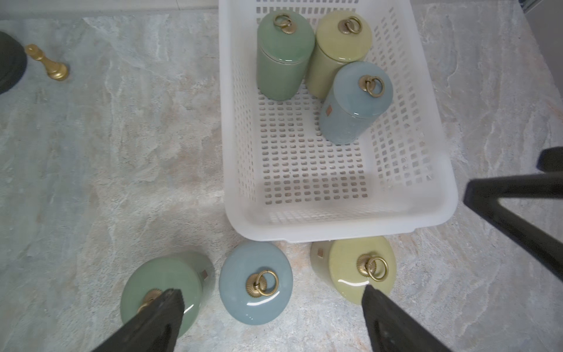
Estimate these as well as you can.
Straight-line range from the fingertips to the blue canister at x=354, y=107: 24 cm.
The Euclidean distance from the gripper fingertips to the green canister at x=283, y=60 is 26 cm.
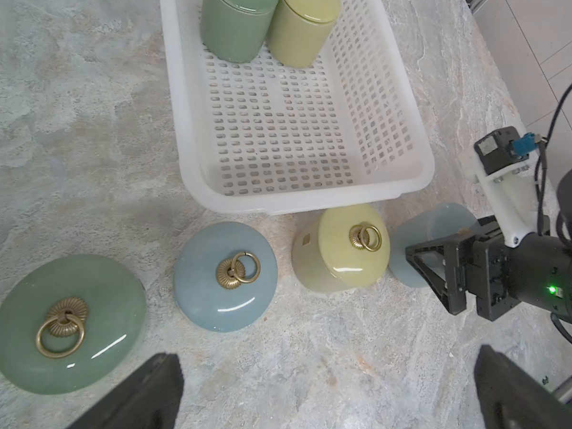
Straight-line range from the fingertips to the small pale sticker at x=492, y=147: 26 cm.
